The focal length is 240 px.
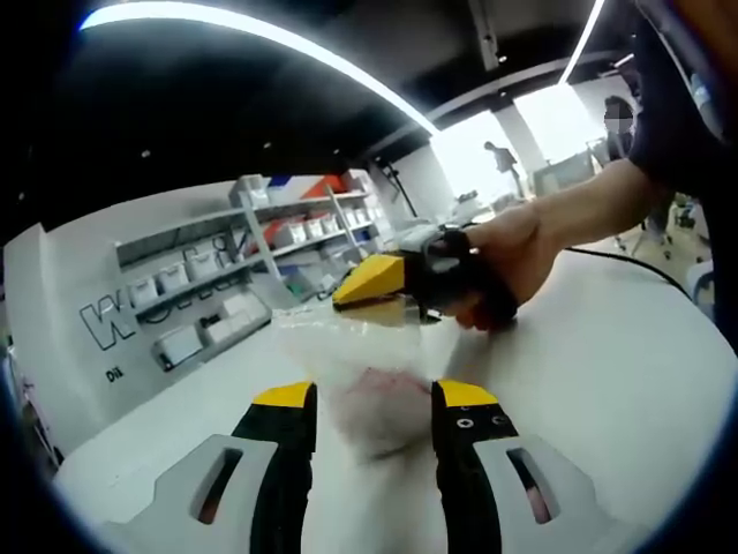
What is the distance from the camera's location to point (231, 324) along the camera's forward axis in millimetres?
1979

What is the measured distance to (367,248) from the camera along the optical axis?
4.061m

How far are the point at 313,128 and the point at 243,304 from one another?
9.726 feet

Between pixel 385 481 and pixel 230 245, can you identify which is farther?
pixel 230 245

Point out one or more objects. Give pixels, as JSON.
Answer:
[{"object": "clear resealable bag", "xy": [359, 375]}, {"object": "white table", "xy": [600, 347]}]

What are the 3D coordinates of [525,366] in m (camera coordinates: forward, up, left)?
(0.153, -0.068, -0.116)

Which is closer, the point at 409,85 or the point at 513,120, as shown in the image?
the point at 409,85

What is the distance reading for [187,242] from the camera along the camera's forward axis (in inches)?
81.52

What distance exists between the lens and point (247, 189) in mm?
2325

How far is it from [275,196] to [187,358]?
7.022 feet

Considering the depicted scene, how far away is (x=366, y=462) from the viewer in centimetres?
13.4

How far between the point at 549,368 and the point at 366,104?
4.242 meters

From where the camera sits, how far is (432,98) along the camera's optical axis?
11.844ft

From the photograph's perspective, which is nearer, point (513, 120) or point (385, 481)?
point (385, 481)

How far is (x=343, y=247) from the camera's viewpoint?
12.710ft

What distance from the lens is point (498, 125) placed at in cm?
403.0

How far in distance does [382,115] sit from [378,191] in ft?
5.880

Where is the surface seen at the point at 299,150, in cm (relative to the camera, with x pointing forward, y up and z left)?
(347.2, 207.6, 123.1)
